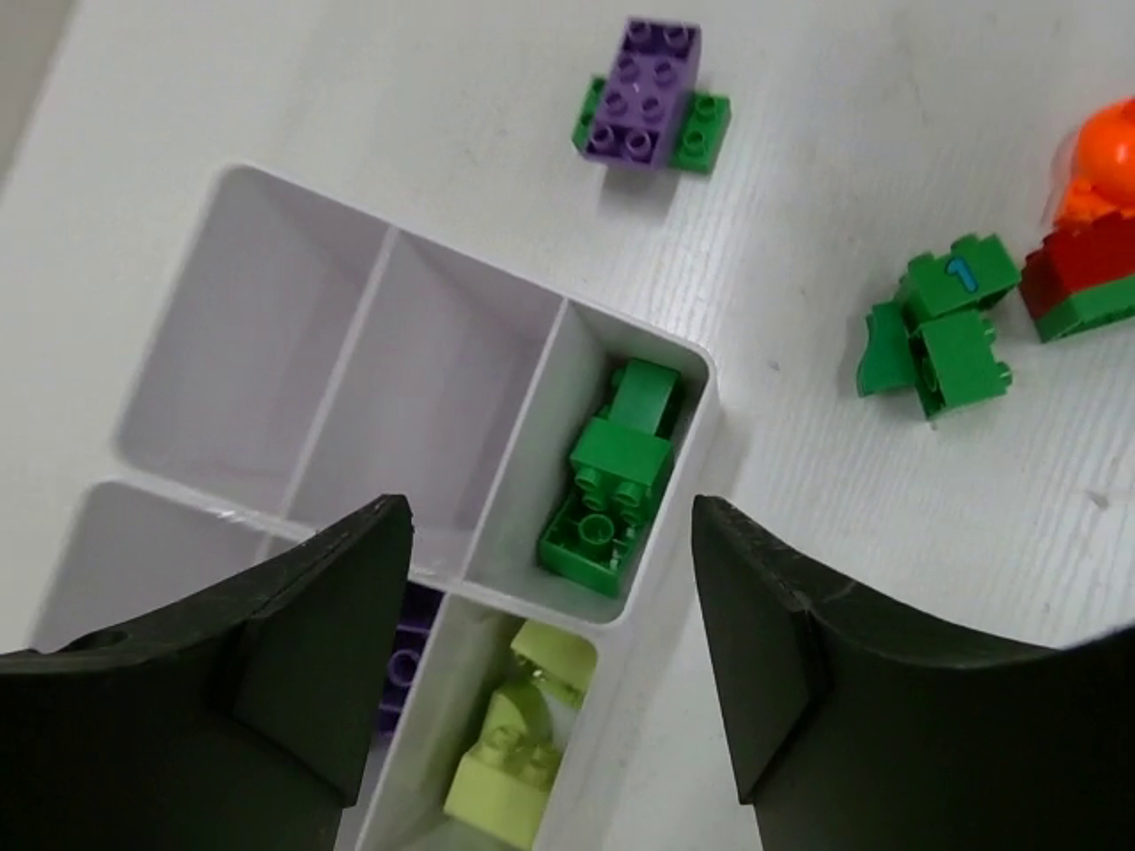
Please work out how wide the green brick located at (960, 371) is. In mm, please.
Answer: 25 mm.
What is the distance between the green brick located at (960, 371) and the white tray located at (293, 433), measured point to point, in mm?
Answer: 237 mm.
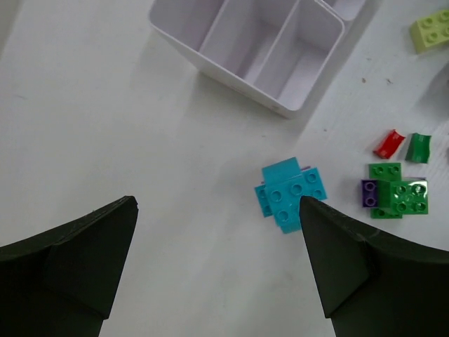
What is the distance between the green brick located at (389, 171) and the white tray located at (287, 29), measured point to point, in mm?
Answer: 189 mm.
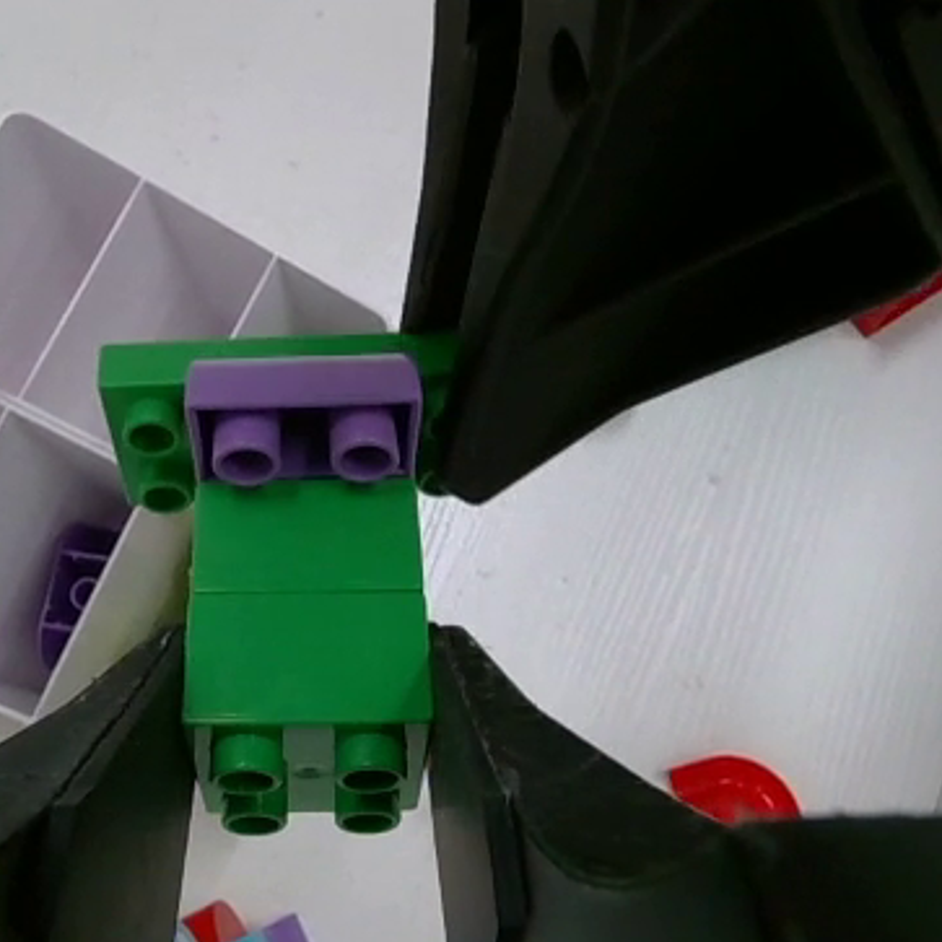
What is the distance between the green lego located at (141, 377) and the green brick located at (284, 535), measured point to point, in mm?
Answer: 38 mm.
